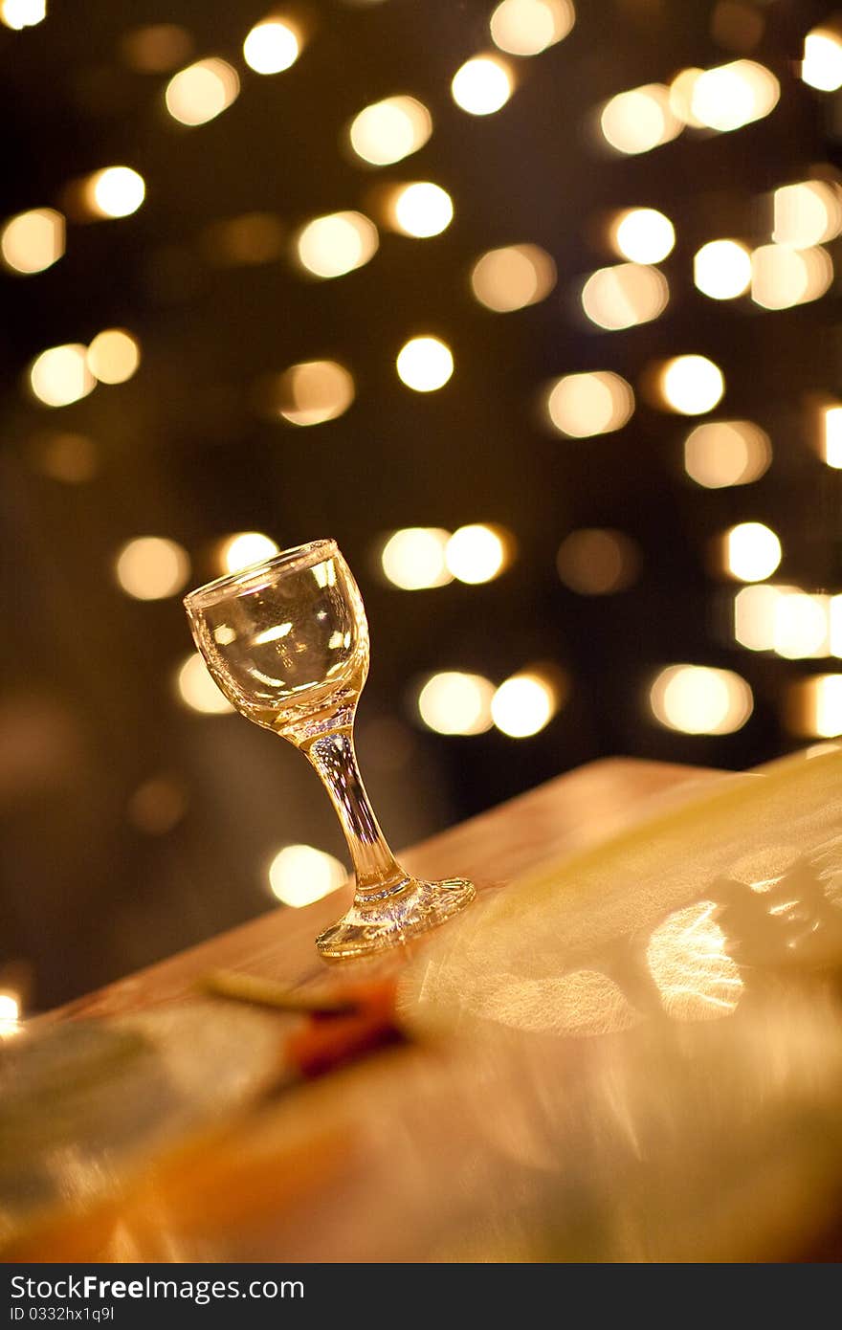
the glass base end-to-end length (meters)	0.046
real length of the wine glass at (313, 708) (meters)	0.109
real length of the glass rim (meters)	0.043
the glass rim at (262, 569) → the wine glass at (313, 708) length (meters)	0.041
the glass stem span across (meters)	0.010
the glass base distance from viewpoint (meters)	0.515
the glass stem max extent (meters)	0.047
